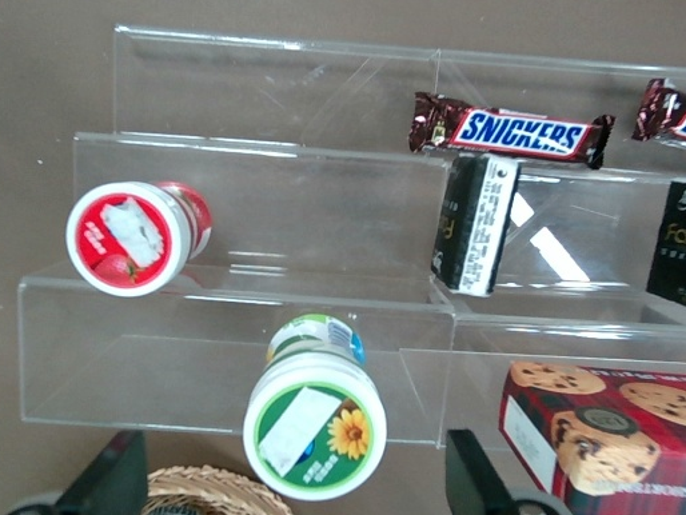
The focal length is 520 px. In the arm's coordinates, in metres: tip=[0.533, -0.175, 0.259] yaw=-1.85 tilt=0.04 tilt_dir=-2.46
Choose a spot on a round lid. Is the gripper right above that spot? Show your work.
Round lid: pixel (312, 422)
Going straight down, the gripper lands at: (301, 388)
Error right in the image ≈ 0.004 m
Error up in the image ≈ -0.013 m
Image right, in the arm's axes = (cos(yaw), sin(yaw)) = (cos(-1.85), sin(-1.85)) = (-0.276, -0.961)
Image up, in the arm's axes = (-sin(yaw), cos(yaw)) = (0.961, -0.276)
Move = error right × image right + error up × image up = 0.004 × (-0.276, -0.961) + (-0.013) × (0.961, -0.276) = (-0.014, 0.000) m
Goal = tip + move = (0.533, -0.175) + (-0.014, 0.000) = (0.519, -0.175) m
Distance to move = √((-0.014)² + 0.000²) = 0.014 m
Lined up (within 0.02 m)? 0.014 < 0.02, so yes
